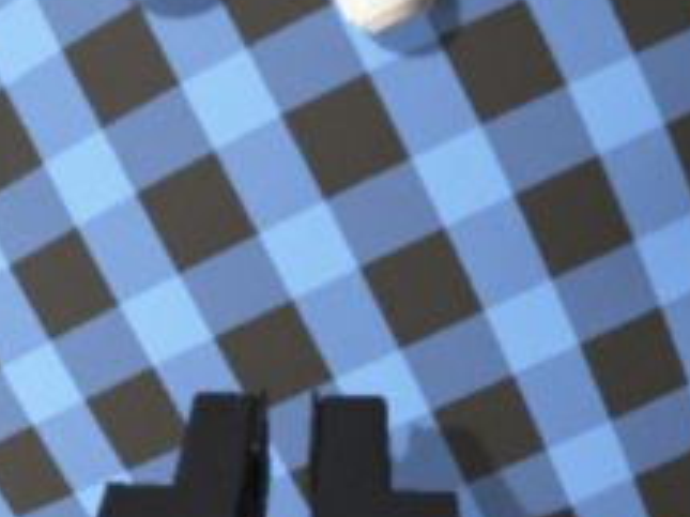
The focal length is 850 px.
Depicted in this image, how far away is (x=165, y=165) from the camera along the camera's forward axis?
208 mm

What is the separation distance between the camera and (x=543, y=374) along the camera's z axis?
0.212 meters

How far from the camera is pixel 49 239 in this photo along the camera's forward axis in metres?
0.213

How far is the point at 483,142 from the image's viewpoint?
201 millimetres

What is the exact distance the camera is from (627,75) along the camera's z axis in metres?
0.195
